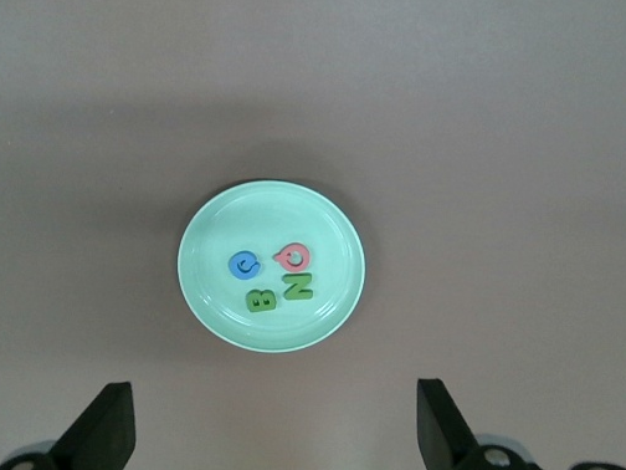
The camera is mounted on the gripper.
(1) As viewed from the wrist camera, by how much is the pale mint green plate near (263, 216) above or below the gripper's line?
Solution: The pale mint green plate is 15 millimetres up.
(2) please estimate depth for the pale mint green plate
Solution: 514 millimetres from the camera.
(3) how much to nudge the hand left or right for the pale mint green plate
Solution: From here, 32 millimetres to the left.
